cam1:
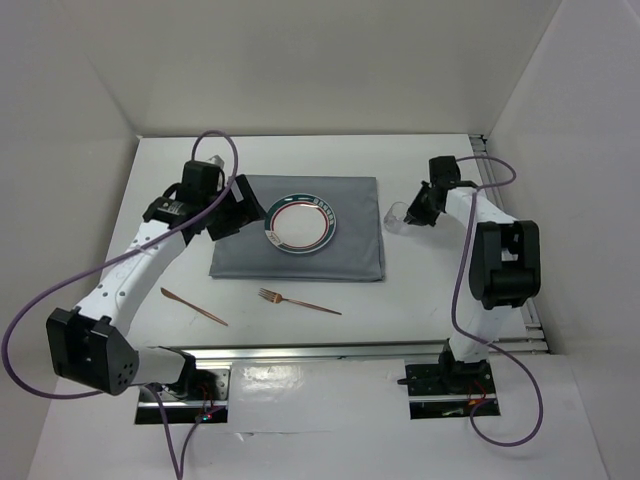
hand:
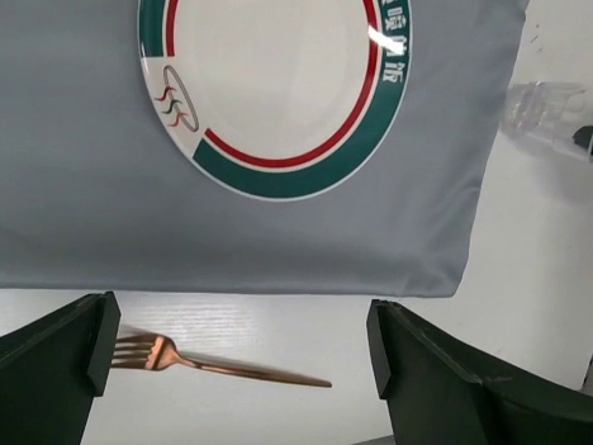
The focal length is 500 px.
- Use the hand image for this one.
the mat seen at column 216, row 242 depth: 33.8 cm
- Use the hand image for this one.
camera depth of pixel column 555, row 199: 56.4 cm
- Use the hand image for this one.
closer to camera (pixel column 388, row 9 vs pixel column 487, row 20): Pixel column 388, row 9
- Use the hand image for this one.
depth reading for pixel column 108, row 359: 15.1 cm
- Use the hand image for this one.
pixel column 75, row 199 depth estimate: 28.5 cm
